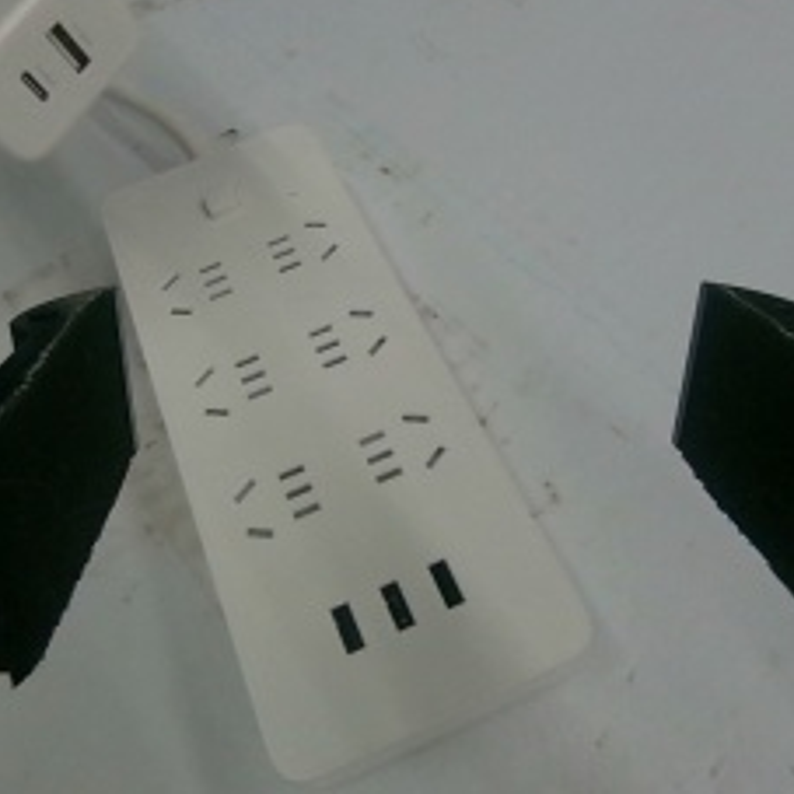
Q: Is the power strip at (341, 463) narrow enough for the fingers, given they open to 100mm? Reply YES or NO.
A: YES
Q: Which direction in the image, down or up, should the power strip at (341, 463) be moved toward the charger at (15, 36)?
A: Up
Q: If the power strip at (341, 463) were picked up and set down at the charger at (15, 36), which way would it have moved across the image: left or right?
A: Left
